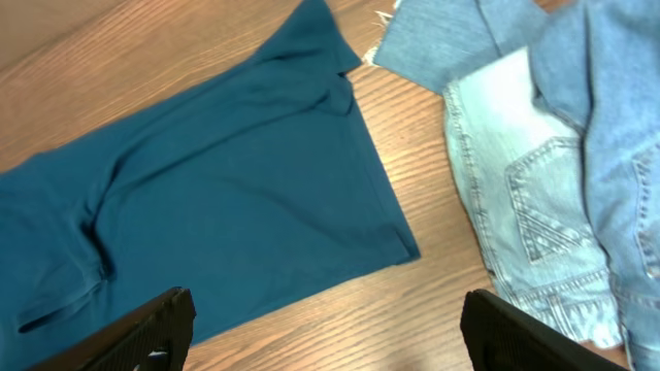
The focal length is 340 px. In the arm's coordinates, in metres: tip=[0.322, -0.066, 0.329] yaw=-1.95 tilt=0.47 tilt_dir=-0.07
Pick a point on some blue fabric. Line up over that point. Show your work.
Blue fabric: pixel (448, 36)
Going straight down, the gripper lands at: (368, 216)
Gap right in the image ≈ 0.099 m
Gap up in the image ≈ 0.227 m
Image right, in the arm's axes = (cos(yaw), sin(yaw)) = (cos(-1.95), sin(-1.95)) = (-0.370, -0.929)
Image up, in the arm's axes = (-sin(yaw), cos(yaw)) = (0.929, -0.370)
Move = gap right × image right + gap up × image up = 0.099 × (-0.370, -0.929) + 0.227 × (0.929, -0.370) = (0.174, -0.176) m
Goal = tip + move = (0.322, -0.066) + (0.174, -0.176) = (0.496, -0.242) m
Length of the move = √(0.174² + (-0.176)²) = 0.247 m
Lined up before the move (within 0.02 m)? 0.247 ≥ 0.02, so no
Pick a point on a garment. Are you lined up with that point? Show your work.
Garment: pixel (221, 197)
Going straight down, the gripper lands at: (368, 216)
Gap right in the image ≈ -0.204 m
Gap up in the image ≈ 0.023 m
Image right, in the arm's axes = (cos(yaw), sin(yaw)) = (cos(-1.95), sin(-1.95)) = (-0.370, -0.929)
Image up, in the arm's axes = (-sin(yaw), cos(yaw)) = (0.929, -0.370)
Move = gap right × image right + gap up × image up = -0.204 × (-0.370, -0.929) + 0.023 × (0.929, -0.370) = (0.097, 0.181) m
Goal = tip + move = (0.322, -0.066) + (0.097, 0.181) = (0.419, 0.115) m
Length of the move = √(0.097² + 0.181²) = 0.205 m
Lined up (within 0.02 m)? 0.205 ≥ 0.02, so no
